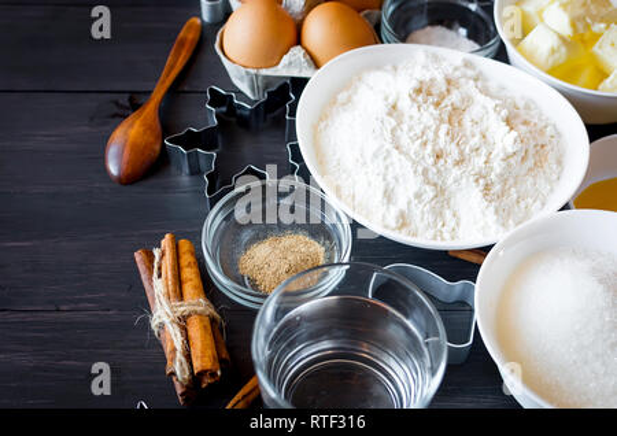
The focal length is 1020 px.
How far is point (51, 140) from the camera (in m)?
0.604
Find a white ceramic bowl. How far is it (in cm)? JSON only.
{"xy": [486, 66], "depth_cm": 59.0}
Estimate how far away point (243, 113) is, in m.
0.606
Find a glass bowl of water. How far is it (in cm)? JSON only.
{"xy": [348, 342], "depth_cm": 50.8}
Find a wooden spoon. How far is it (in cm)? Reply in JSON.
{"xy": [146, 118], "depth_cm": 59.8}
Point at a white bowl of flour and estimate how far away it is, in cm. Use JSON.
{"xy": [439, 143], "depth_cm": 53.9}
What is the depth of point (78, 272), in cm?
54.3
